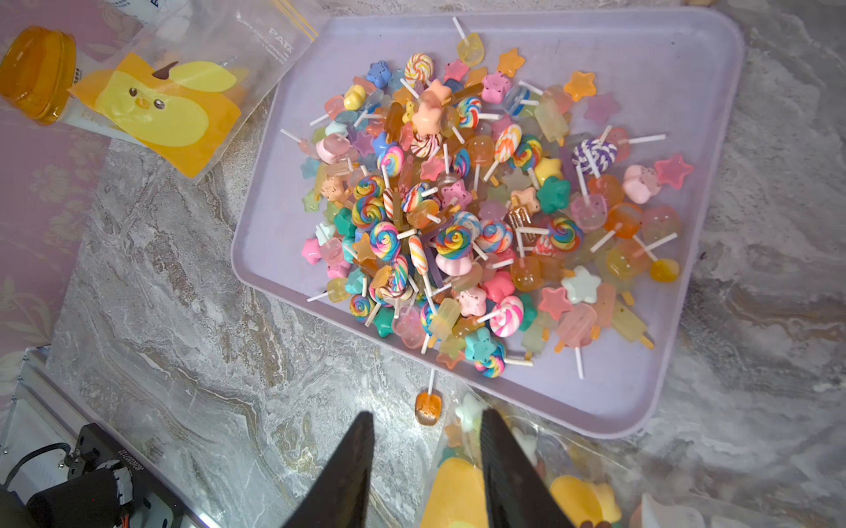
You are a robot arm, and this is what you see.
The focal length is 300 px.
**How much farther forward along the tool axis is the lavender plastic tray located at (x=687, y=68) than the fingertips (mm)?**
Looks like 172 mm.

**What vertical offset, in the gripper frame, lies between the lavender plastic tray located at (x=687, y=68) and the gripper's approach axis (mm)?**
Roughly 106 mm up.

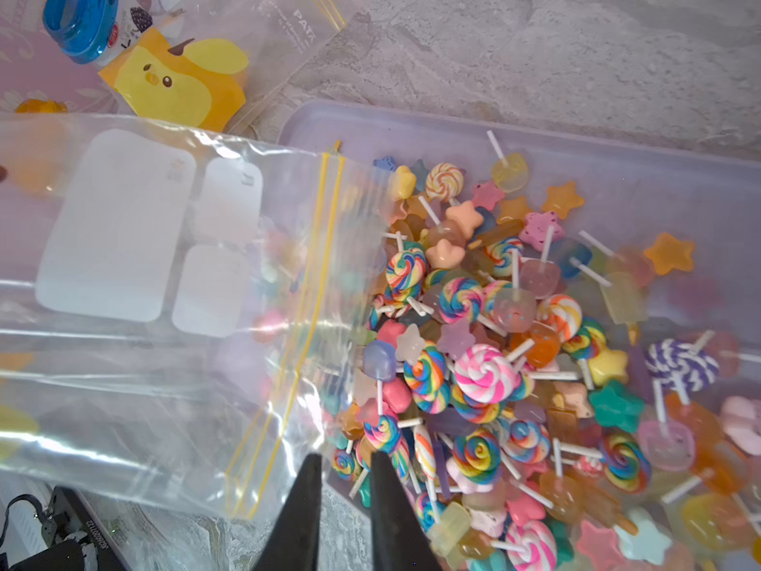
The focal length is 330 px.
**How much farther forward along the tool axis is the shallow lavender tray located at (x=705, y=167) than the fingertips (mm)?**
Looks like 120 mm.

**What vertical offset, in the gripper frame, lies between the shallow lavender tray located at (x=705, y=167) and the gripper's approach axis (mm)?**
Roughly 63 mm up.

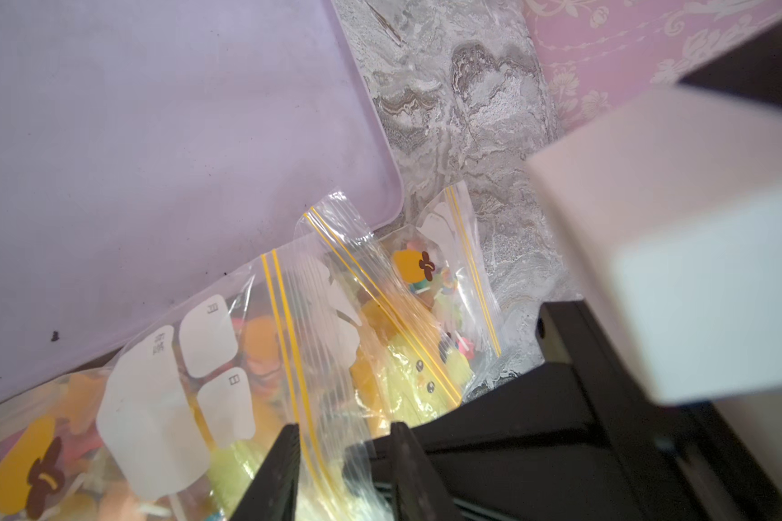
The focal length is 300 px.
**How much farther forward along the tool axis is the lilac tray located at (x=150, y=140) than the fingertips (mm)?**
Looks like 142 mm.

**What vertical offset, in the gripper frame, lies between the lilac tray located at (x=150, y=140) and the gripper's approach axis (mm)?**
Roughly 67 mm up.

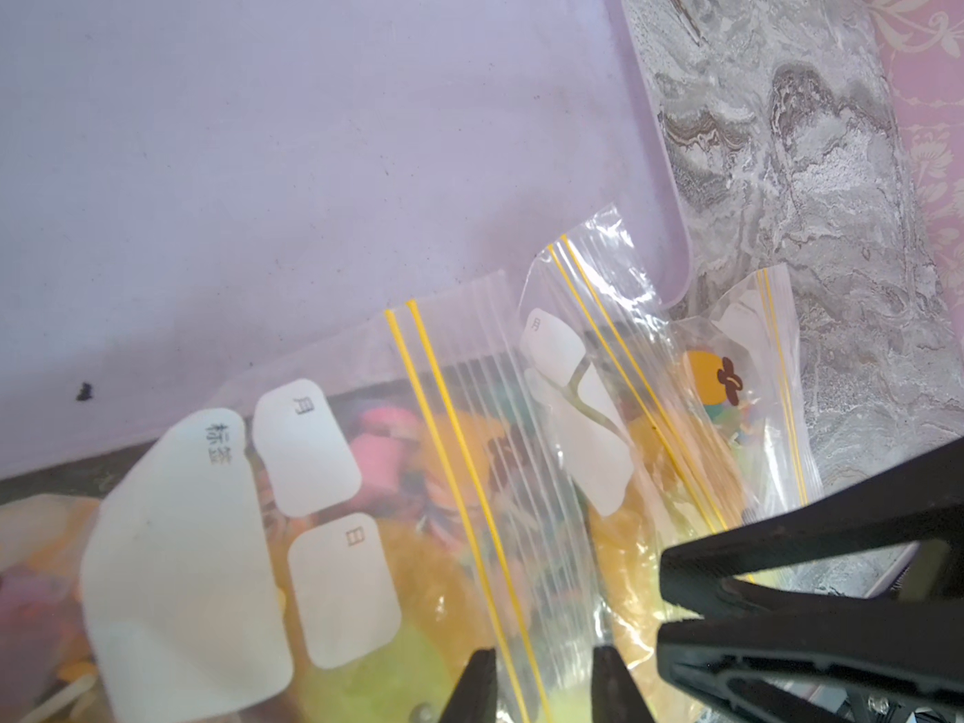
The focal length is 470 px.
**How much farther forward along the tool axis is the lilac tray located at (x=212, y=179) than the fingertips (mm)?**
Looks like 106 mm.

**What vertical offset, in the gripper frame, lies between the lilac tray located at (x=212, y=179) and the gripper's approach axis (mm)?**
Roughly 81 mm up.

